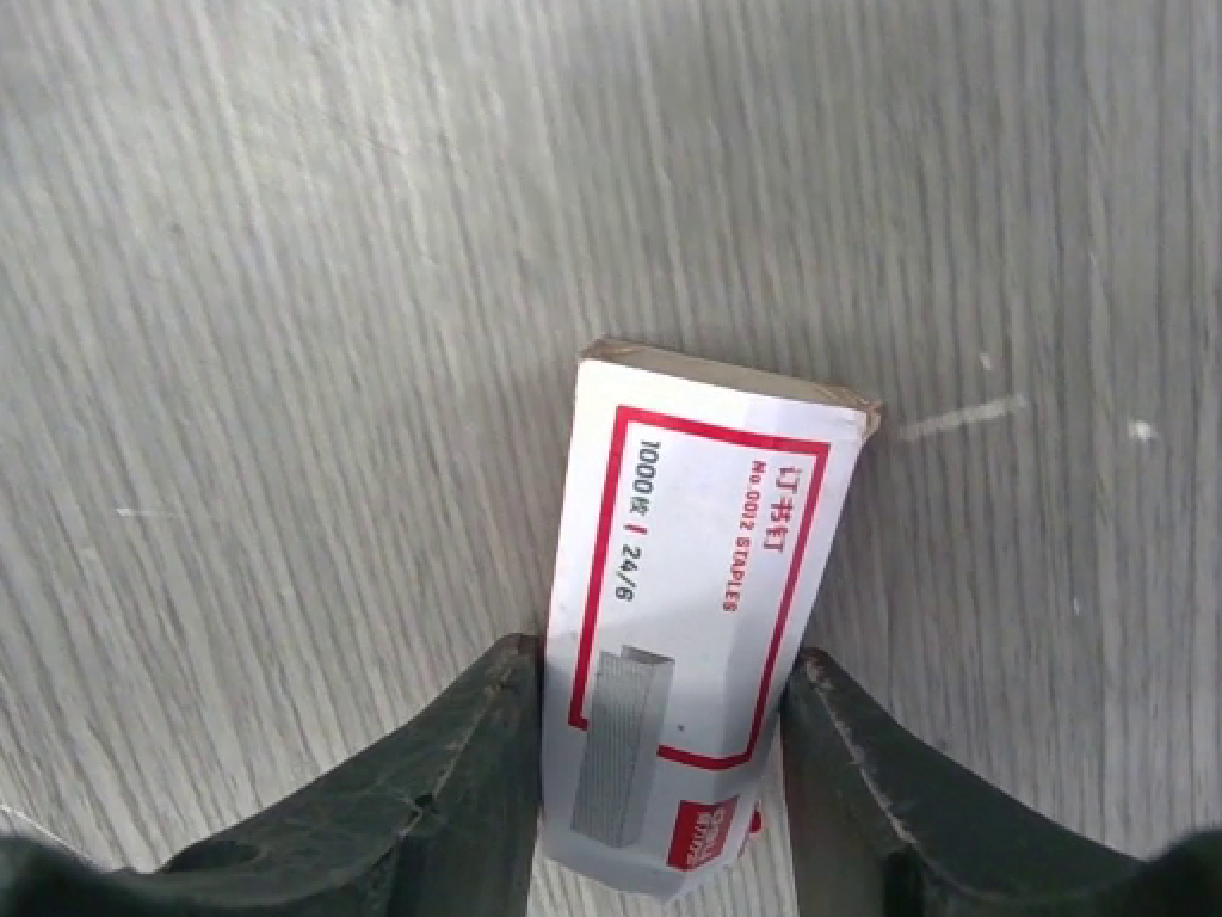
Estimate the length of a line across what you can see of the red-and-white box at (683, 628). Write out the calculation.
Actual span ≈ 3.1 cm
Opposite edges: (552, 600), (795, 652)
Apparent span = √((795 − 552)² + (652 − 600)²) = 249 px
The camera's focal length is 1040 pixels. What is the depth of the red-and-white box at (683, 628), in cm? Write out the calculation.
Distance = focal length × actual span ÷ apparent span = 1040 × 3.1 ÷ 249 = 12.9 cm
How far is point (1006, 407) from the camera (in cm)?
13.9
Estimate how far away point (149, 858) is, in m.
0.165
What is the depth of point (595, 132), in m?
0.126
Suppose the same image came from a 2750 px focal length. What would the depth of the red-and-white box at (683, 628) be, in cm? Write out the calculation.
Distance = focal length × actual span ÷ apparent span = 2750 × 3.1 ÷ 249 = 34.2 cm
